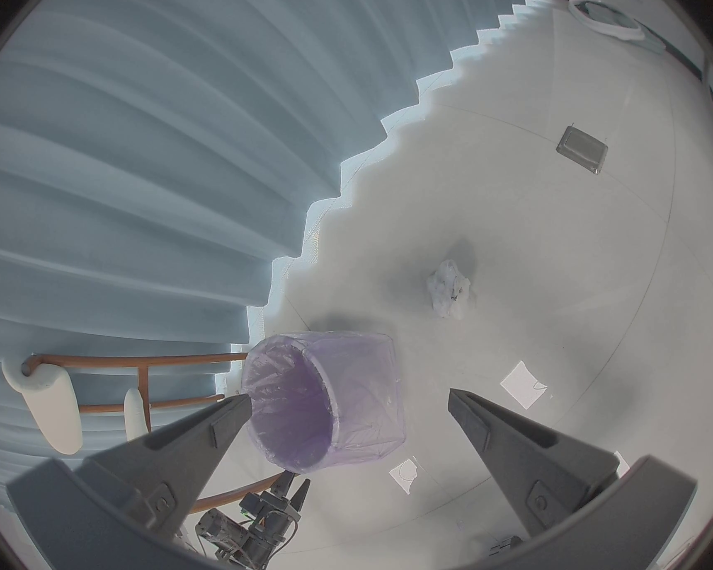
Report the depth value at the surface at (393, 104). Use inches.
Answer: Roughly 21.7 inches.
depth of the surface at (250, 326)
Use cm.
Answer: Approximately 80.1 centimeters.
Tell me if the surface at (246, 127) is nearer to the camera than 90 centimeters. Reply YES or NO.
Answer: YES
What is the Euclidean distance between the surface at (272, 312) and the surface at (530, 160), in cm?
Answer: The distance is about 90.5 centimeters.
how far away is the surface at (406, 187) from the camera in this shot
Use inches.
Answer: 21.9 inches or so.
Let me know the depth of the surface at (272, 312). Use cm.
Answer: Maybe 75.2 centimeters.
